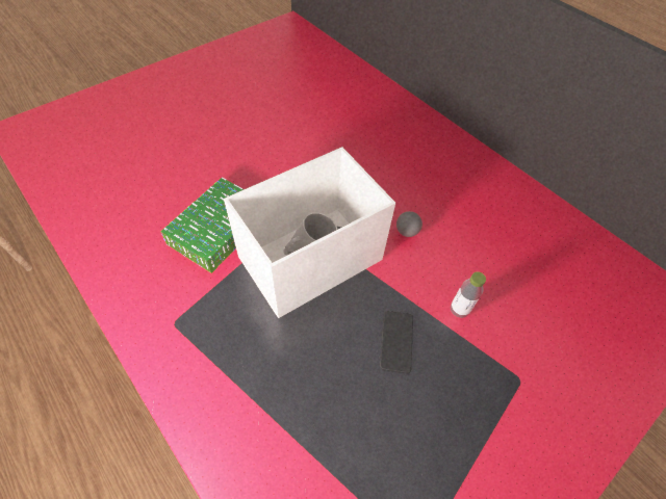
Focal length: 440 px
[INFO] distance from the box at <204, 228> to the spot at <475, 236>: 27.4 inches.
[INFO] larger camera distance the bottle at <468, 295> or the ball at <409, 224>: The ball.
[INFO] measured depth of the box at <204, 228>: 42.3 inches.
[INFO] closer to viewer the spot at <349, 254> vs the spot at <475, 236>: The spot at <349, 254>.
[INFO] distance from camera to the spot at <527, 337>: 39.5 inches.
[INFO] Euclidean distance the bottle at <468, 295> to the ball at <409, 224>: 9.8 inches.
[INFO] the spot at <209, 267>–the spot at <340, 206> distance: 14.6 inches.
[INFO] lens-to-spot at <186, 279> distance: 41.6 inches.
